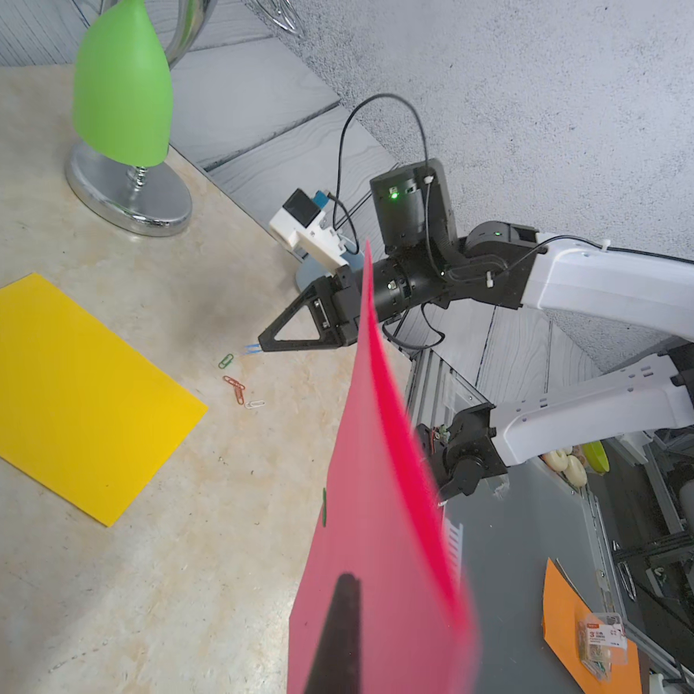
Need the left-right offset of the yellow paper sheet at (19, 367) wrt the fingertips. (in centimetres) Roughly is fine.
From here, 29 centimetres to the left.

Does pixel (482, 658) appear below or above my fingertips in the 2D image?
Pixel (482, 658) appears below the fingertips in the 2D image.

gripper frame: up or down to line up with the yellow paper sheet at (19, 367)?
You'd move down.

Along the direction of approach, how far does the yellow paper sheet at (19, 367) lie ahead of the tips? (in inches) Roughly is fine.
9 inches or so.

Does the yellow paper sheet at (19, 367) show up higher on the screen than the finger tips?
Yes.

